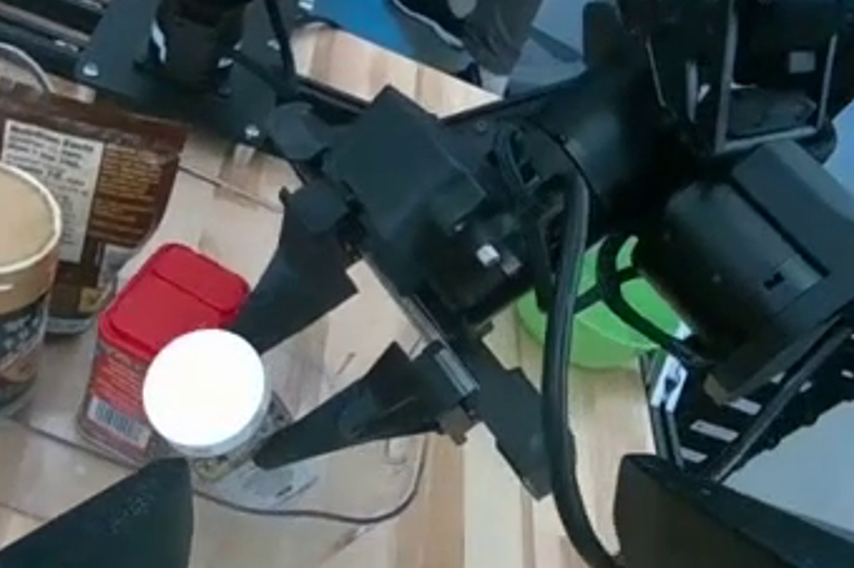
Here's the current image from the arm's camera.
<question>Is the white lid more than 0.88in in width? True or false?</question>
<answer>true</answer>
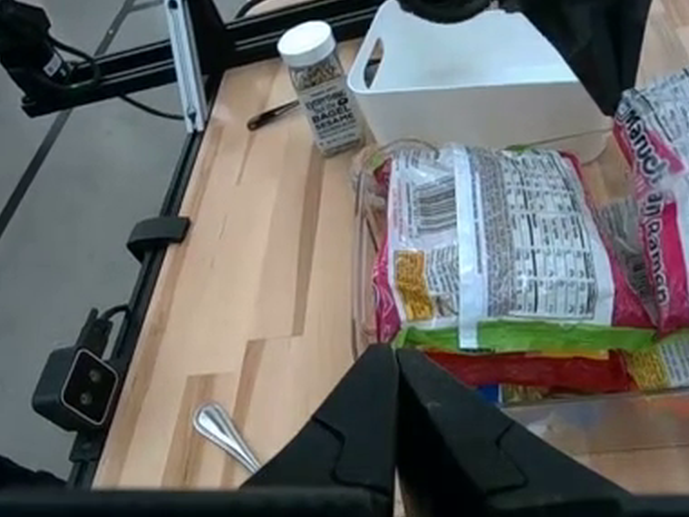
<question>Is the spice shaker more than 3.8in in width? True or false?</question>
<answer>false</answer>
